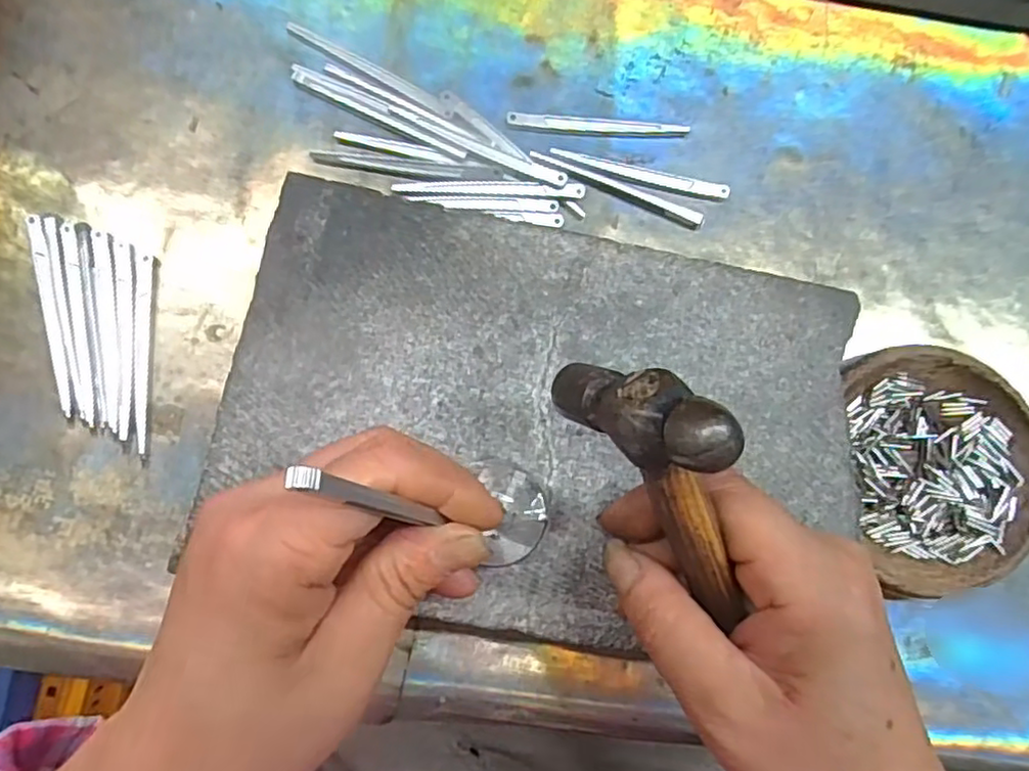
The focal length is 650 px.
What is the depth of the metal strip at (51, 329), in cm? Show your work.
Opposite edges: (33, 214), (68, 418)
Real size ≈ 9.1 cm
Apparent size = sqrt((68 - 33)^2 + (418 - 214)^2) = 207 px
Distance = focal length * real size / apparent size = 650 * 9.1 / 207 = 28.6 cm
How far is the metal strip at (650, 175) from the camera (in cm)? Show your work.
Opposite edges: (551, 153), (730, 193)
Real size ≈ 8.9 cm
Apparent size = sqrt((730 - 551)^2 + (193 - 153)^2) = 183 px
Distance = focal length * real size / apparent size = 650 * 8.9 / 183 = 31.6 cm
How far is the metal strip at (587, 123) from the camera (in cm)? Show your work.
Opposite edges: (505, 119), (689, 132)
Real size ≈ 9.0 cm
Apparent size = sqrt((689 - 505)^2 + (132 - 119)^2) = 184 px
Distance = focal length * real size / apparent size = 650 * 9.0 / 184 = 31.8 cm
